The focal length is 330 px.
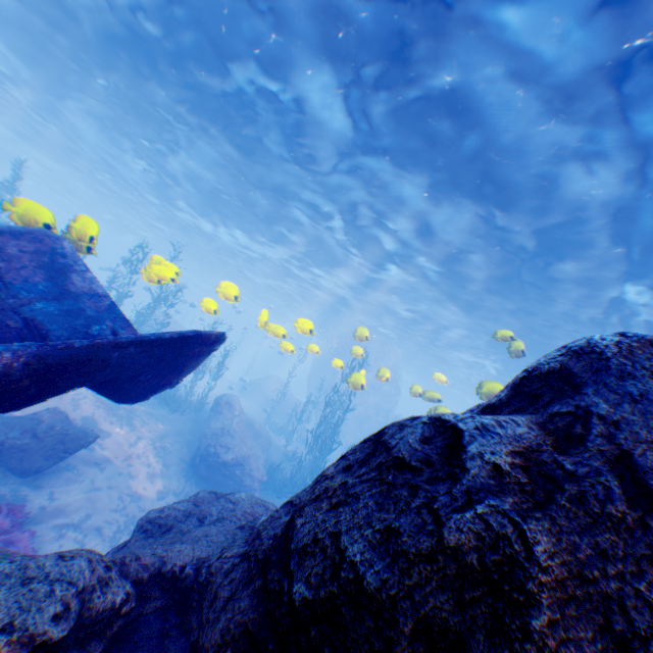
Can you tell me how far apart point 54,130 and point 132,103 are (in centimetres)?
1310

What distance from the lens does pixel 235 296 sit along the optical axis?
9.39m

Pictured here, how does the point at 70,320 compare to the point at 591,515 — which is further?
the point at 70,320

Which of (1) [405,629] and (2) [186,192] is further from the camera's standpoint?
(2) [186,192]

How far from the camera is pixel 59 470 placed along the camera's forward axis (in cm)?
951

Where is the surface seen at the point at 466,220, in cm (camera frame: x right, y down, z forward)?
(563, -424, 1311)

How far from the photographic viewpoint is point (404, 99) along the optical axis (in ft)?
31.3

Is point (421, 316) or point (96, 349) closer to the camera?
point (96, 349)

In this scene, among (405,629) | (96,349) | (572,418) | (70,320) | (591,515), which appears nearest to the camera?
(405,629)

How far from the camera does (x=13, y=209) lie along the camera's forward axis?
553 centimetres

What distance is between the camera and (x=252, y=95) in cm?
1204

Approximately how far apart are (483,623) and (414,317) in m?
26.1

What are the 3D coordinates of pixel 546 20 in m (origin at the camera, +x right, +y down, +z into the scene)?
(4.46, -6.20, 6.63)

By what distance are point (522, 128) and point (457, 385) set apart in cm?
3803

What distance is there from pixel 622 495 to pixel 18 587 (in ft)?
10.0

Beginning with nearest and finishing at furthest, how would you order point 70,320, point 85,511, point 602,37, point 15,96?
1. point 70,320
2. point 602,37
3. point 85,511
4. point 15,96

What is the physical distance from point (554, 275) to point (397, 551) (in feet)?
52.6

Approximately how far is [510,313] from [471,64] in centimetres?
1388

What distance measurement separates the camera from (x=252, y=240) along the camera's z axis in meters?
26.5

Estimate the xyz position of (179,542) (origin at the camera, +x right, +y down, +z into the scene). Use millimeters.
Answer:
(-1506, 2205, 3336)

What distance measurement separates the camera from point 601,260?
1188cm

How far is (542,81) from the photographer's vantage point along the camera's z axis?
25.0 feet

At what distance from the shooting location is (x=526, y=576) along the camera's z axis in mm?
1063
